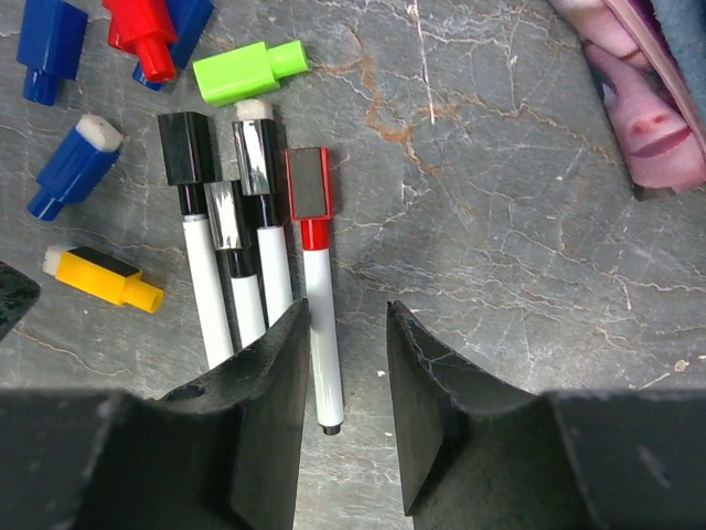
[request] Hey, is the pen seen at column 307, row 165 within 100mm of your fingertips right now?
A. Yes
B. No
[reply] A
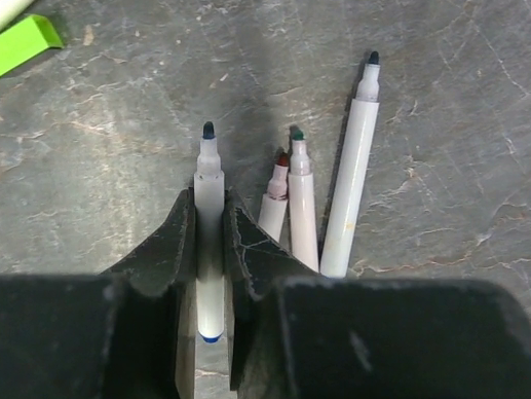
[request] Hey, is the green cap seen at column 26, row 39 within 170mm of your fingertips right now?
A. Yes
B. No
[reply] A
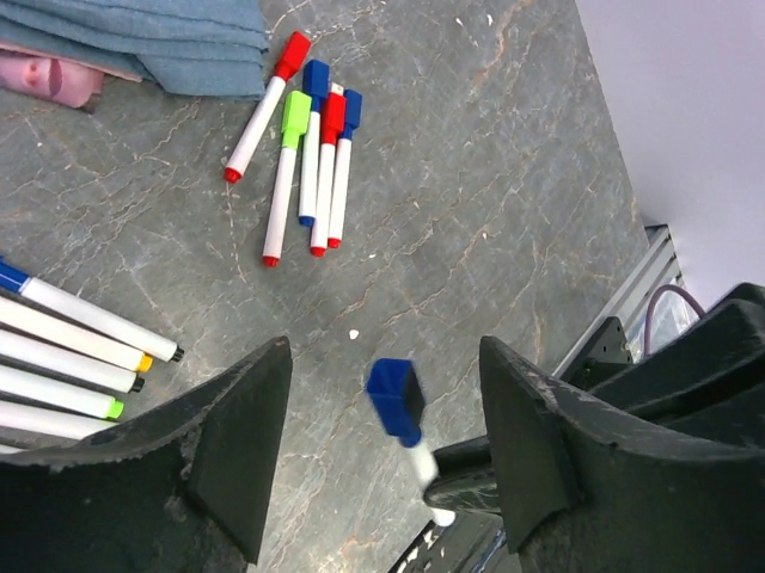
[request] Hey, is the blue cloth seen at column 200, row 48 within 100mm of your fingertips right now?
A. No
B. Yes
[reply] A
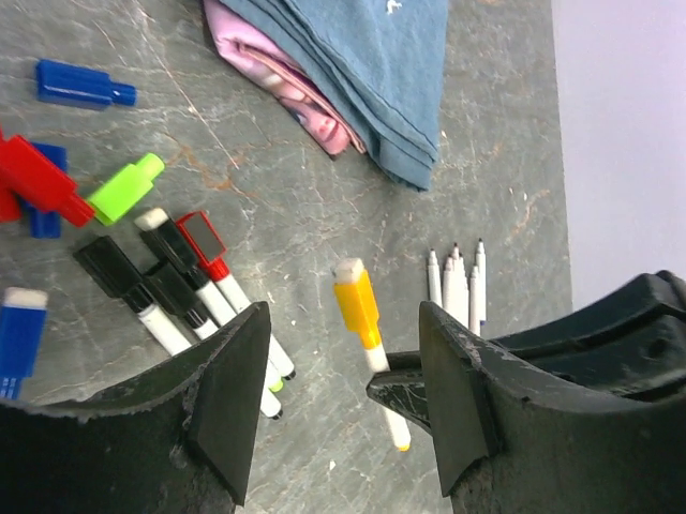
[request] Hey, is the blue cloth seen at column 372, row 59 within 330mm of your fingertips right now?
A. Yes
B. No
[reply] A
